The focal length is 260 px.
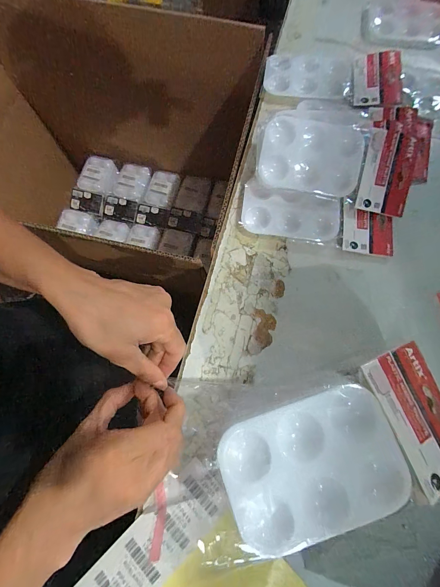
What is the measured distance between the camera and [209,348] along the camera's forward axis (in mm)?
313

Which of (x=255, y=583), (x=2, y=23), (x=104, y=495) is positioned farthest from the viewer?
(x=2, y=23)

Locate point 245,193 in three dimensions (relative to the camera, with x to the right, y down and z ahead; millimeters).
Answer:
(33, -133, 351)

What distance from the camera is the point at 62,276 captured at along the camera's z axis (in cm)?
21.1

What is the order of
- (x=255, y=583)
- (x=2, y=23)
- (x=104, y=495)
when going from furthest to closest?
(x=2, y=23), (x=255, y=583), (x=104, y=495)

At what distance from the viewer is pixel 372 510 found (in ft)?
0.59

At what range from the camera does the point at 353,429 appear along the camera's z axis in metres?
0.19

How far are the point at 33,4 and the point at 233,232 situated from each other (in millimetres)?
595

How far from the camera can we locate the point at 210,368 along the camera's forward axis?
0.31 metres

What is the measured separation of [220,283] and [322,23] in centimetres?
45.8

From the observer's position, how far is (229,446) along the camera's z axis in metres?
0.19

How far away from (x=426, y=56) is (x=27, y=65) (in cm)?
82.5

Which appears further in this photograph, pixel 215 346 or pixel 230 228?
pixel 230 228

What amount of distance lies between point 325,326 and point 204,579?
0.935 ft

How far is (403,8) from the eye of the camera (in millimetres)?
409

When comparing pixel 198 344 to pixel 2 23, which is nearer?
pixel 198 344

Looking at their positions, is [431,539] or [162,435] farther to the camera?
[431,539]

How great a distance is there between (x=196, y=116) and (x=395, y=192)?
524mm

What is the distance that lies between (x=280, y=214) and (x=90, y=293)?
24.6 cm

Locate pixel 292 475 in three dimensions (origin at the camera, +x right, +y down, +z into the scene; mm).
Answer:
(51, 128, 186)

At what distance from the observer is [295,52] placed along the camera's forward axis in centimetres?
40.8

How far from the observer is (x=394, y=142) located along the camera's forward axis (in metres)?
0.33

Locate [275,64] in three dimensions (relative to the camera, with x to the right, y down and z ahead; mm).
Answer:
(82, -339, 393)
